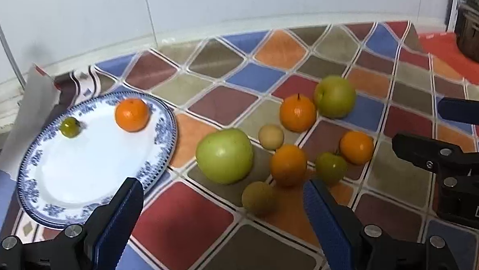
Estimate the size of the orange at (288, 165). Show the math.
True size ≈ 3.6 cm
Edges: (288, 144), (288, 186)
Size in pixels = 186 − 144 = 42 px
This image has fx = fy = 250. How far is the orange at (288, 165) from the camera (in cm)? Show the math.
Distance from the camera = focal length × true size / size in pixels = 250 × 3.6 / 42 = 21.4 cm
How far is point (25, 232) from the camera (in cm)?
18.0
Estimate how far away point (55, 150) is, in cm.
27.4
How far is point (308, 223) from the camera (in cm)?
17.8
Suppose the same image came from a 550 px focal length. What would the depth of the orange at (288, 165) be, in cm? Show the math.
Distance from the camera = focal length × true size / size in pixels = 550 × 3.6 / 42 = 47.1 cm
